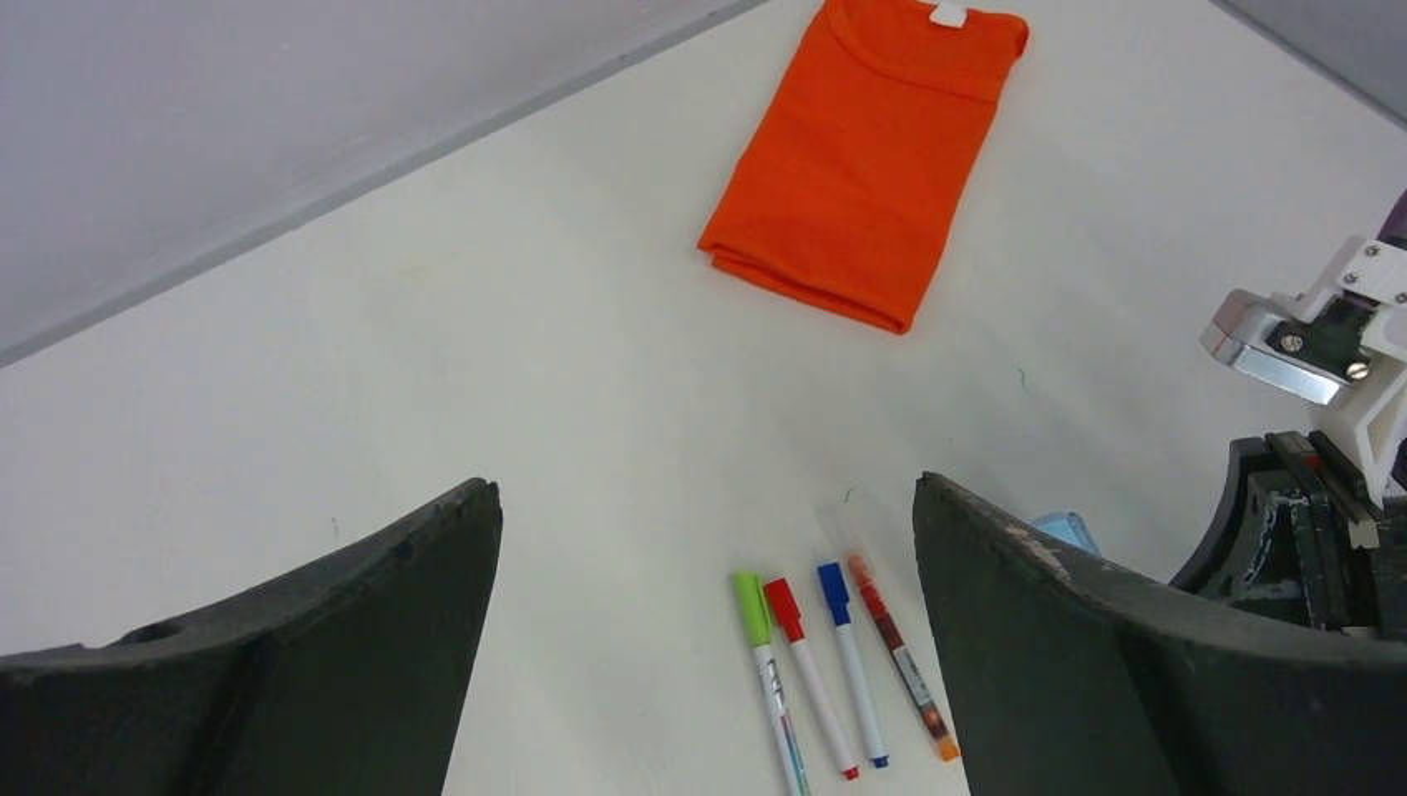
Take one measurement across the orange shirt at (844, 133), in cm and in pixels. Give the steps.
Real span ≈ 14.9 cm
Edge pixels: (771, 105), (964, 181)
Span in pixels = √((964 − 771)² + (181 − 105)²) = 207 px
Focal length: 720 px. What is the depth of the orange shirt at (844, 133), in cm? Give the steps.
Distance from the camera = focal length × real span / span in pixels = 720 × 14.9 / 207 = 51.8 cm
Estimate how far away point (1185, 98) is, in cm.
53.8
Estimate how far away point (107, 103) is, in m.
0.43
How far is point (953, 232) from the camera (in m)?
0.50
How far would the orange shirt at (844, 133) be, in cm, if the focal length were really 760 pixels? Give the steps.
Distance from the camera = focal length × real span / span in pixels = 760 × 14.9 / 207 = 54.7 cm
